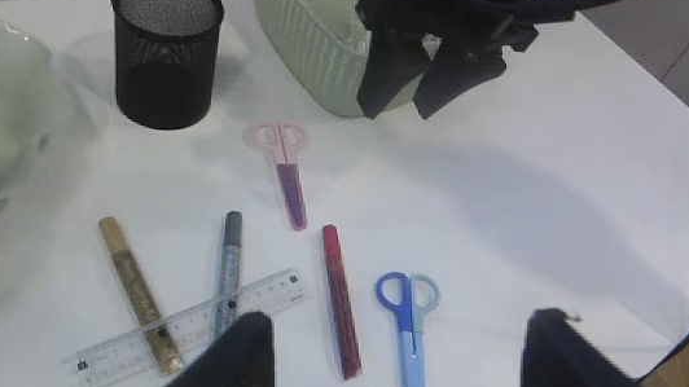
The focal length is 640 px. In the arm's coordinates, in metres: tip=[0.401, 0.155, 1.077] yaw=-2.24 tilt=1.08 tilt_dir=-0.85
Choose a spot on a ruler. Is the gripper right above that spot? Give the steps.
Ruler: at (123, 356)
Spot straight below the gripper: below the image
Gap right in the image ≈ -0.078 m
Gap up in the image ≈ 0.124 m
Image right, in the arm's axes = (cos(yaw), sin(yaw)) = (cos(-2.24), sin(-2.24)) = (-0.620, -0.784)
Image up, in the arm's axes = (-sin(yaw), cos(yaw)) = (0.784, -0.620)
Move = gap right · image right + gap up · image up = -0.078 · (-0.620, -0.784) + 0.124 · (0.784, -0.620) = (0.146, -0.016) m
Target = tip + move = (0.401, 0.155) + (0.146, -0.016) = (0.547, 0.139) m
Length of the move = √(0.146² + (-0.016)²) = 0.147 m
Lined up (within 0.02 m)? 0.147 ≥ 0.02, so no
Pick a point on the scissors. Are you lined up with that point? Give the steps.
Scissors: at (411, 312)
Spot straight below the gripper: below the image
Gap right in the image ≈ 0.119 m
Gap up in the image ≈ 0.188 m
Image right, in the arm's axes = (cos(yaw), sin(yaw)) = (cos(-2.24), sin(-2.24)) = (-0.620, -0.784)
Image up, in the arm's axes = (-sin(yaw), cos(yaw)) = (0.784, -0.620)
Move = gap right · image right + gap up · image up = 0.119 · (-0.620, -0.784) + 0.188 · (0.784, -0.620) = (0.074, -0.210) m
Target = tip + move = (0.401, 0.155) + (0.074, -0.210) = (0.475, -0.055) m
Length of the move = √(0.074² + (-0.210)²) = 0.223 m
Lined up (within 0.02 m)? 0.223 ≥ 0.02, so no
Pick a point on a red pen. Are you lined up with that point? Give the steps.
Red pen: at (342, 311)
Spot straight below the gripper: below the image
Gap right in the image ≈ 0.064 m
Gap up in the image ≈ 0.179 m
Image right, in the arm's axes = (cos(yaw), sin(yaw)) = (cos(-2.24), sin(-2.24)) = (-0.620, -0.784)
Image up, in the arm's axes = (-sin(yaw), cos(yaw)) = (0.784, -0.620)
Move = gap right · image right + gap up · image up = 0.064 · (-0.620, -0.784) + 0.179 · (0.784, -0.620) = (0.101, -0.161) m
Target = tip + move = (0.401, 0.155) + (0.101, -0.161) = (0.502, -0.006) m
Length of the move = √(0.101² + (-0.161)²) = 0.190 m
Lined up (within 0.02 m)? 0.190 ≥ 0.02, so no
